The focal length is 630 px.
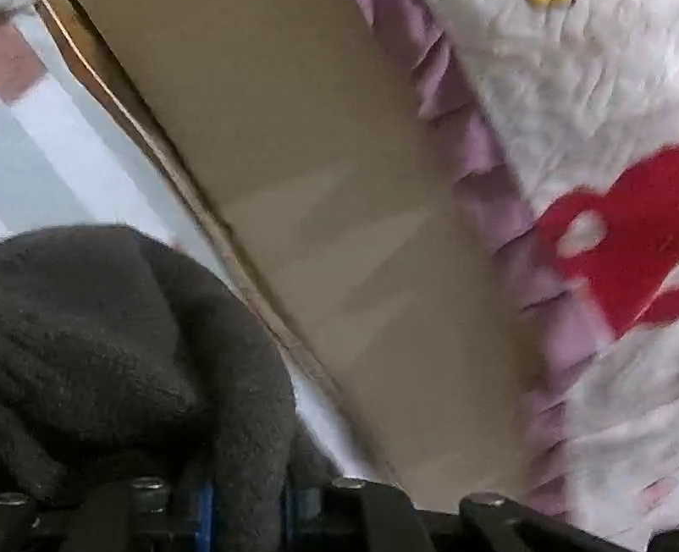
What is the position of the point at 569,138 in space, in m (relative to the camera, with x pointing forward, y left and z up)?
(0.468, -0.184, 0.109)

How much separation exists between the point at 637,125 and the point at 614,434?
335 mm

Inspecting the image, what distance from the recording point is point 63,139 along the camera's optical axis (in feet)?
1.071

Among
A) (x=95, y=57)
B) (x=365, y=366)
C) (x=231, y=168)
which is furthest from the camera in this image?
(x=365, y=366)

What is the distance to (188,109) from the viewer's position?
0.458 meters

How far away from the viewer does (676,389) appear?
0.597m

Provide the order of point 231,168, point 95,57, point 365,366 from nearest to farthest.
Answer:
point 95,57 → point 231,168 → point 365,366

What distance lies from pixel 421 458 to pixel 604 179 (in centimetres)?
33.7

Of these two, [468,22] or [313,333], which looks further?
[313,333]

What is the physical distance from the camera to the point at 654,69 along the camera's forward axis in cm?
44.4

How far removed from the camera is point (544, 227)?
1.638 feet

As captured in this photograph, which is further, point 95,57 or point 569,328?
point 569,328

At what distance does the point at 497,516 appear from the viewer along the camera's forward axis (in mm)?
90

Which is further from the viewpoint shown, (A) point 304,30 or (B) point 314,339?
(B) point 314,339

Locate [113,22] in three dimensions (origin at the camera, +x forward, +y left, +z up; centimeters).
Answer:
(42.0, 16.1, 19.2)

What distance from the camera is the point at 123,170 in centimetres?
38.2

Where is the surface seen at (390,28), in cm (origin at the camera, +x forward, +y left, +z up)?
(41.3, -4.0, 17.1)

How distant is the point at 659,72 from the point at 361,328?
1.122 ft

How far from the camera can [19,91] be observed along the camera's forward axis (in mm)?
301

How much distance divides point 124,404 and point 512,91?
1.307 feet

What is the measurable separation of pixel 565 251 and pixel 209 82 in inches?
12.37

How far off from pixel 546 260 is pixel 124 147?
13.41 inches

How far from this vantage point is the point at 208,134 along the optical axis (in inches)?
18.45
